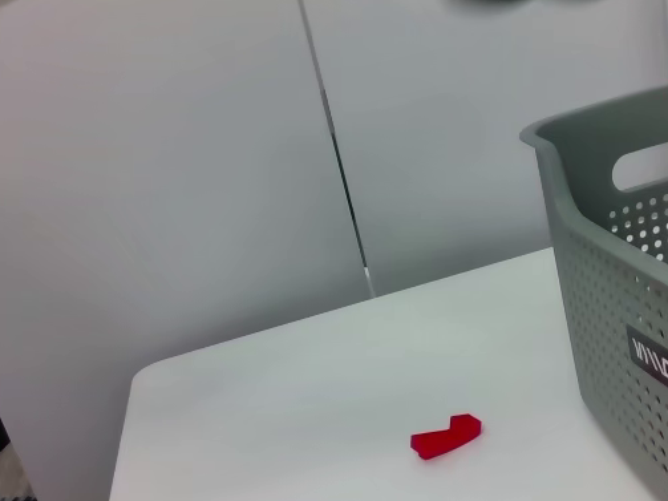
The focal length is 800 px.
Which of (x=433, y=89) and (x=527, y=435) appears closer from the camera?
(x=527, y=435)

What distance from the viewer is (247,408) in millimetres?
655

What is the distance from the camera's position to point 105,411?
84.0 cm

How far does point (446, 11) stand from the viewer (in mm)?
781

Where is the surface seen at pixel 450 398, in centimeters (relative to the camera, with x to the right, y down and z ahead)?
(8.6, 10.9, 59.0)

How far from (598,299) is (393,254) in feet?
1.400

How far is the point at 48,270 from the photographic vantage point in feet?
2.594

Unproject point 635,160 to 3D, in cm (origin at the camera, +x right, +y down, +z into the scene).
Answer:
(31.9, -9.6, 84.7)

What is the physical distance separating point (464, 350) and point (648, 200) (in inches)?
7.76

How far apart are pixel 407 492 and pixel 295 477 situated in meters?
0.086

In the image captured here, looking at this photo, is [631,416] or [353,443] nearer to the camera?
[631,416]

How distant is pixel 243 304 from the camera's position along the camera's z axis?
834 millimetres

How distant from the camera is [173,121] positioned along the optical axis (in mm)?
770

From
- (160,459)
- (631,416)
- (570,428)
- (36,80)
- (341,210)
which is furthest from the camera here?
(341,210)

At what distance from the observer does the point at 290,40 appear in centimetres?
77.1

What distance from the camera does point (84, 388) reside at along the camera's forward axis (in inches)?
32.71

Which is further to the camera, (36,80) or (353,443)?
(36,80)

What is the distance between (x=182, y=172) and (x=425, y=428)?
0.366 metres

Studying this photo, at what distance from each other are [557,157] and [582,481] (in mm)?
190

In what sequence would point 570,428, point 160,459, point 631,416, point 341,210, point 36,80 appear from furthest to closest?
point 341,210
point 36,80
point 160,459
point 570,428
point 631,416

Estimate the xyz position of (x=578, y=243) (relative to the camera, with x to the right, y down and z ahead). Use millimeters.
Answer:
(134, -4, 437)

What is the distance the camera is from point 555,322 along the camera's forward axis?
65.9 cm

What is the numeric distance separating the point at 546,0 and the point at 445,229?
245 millimetres
